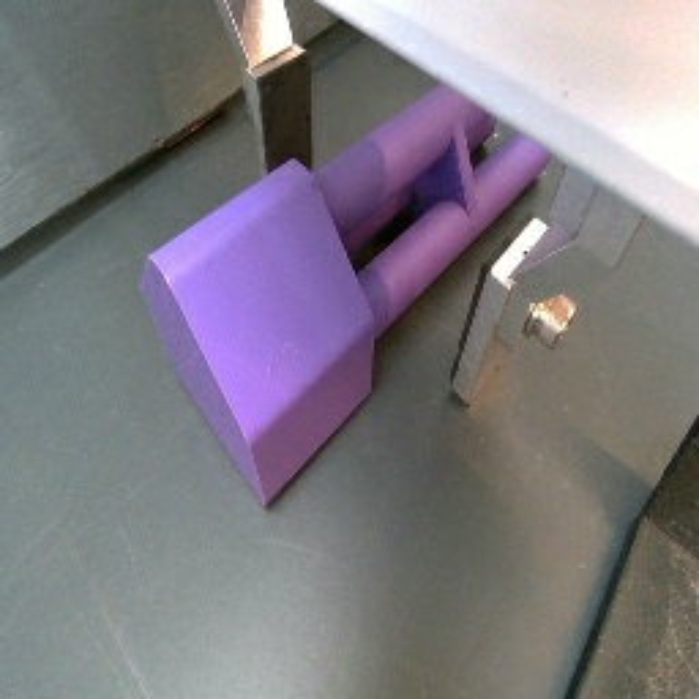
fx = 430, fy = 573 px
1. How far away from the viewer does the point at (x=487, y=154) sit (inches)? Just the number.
7.4
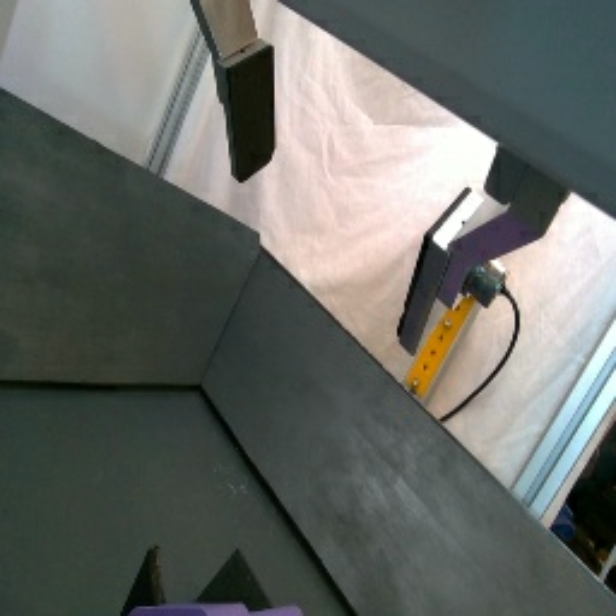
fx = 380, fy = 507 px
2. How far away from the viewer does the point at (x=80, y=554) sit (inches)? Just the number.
10.5
